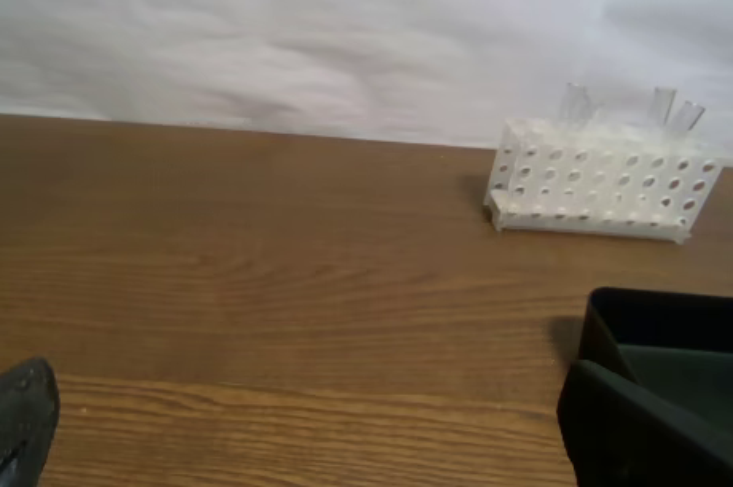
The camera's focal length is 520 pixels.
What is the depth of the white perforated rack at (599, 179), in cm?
44.6
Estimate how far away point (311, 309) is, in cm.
37.2
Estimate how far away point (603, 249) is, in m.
0.460
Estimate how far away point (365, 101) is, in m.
0.621
